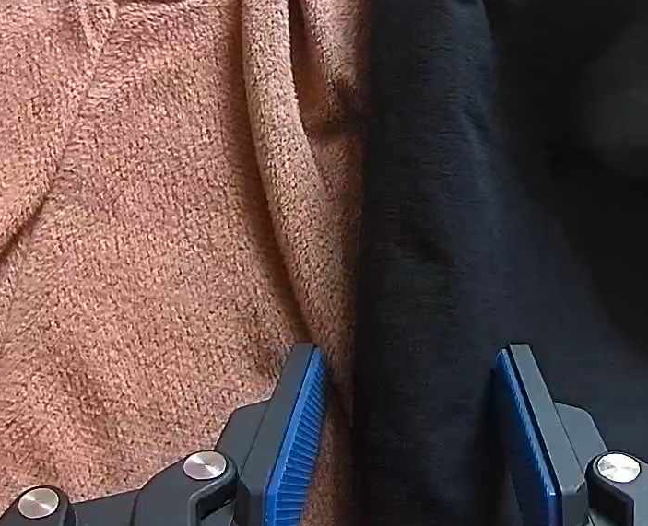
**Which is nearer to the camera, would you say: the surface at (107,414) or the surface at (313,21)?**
the surface at (107,414)

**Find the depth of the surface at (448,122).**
5 inches

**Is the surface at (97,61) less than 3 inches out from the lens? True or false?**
false

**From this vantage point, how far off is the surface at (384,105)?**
5 inches

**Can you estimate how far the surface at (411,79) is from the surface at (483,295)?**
2 inches

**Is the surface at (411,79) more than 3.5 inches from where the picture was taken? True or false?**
true

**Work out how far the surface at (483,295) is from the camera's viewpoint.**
5 inches

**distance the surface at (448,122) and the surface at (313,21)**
2 inches

